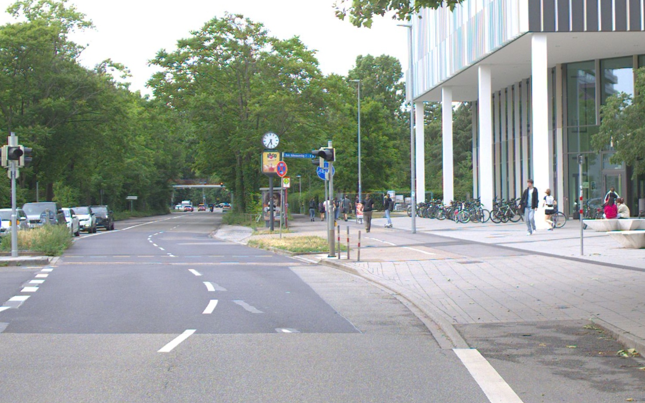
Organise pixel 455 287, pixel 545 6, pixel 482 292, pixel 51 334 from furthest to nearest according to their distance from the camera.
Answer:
pixel 545 6 → pixel 455 287 → pixel 482 292 → pixel 51 334

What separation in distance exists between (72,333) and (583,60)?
61431 mm

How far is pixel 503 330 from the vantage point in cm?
1760

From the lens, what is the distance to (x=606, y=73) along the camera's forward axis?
74703 mm

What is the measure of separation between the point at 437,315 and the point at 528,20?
4398 centimetres

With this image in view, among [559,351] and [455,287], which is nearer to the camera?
[559,351]

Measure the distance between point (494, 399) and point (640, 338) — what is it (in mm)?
4903

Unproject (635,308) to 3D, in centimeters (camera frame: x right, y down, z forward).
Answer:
(409, 139, 1964)

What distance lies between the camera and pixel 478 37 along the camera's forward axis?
7775 centimetres

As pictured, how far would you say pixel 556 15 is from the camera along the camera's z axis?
2434 inches

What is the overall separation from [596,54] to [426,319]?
5537cm

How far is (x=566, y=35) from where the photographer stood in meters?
63.9

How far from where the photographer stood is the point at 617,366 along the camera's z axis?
14278 millimetres

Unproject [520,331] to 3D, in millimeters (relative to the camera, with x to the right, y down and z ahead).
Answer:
(2293, 1493, 17444)

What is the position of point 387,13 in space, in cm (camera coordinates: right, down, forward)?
(80, -229, 1851)

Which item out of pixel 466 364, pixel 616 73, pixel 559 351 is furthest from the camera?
pixel 616 73

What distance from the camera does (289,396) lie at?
39.2 feet

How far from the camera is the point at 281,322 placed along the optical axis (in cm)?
1937

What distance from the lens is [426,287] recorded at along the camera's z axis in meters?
26.9

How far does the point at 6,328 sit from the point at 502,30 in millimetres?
54120

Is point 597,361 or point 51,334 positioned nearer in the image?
point 597,361

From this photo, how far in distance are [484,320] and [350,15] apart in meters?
4.18

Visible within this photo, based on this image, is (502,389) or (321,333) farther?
(321,333)
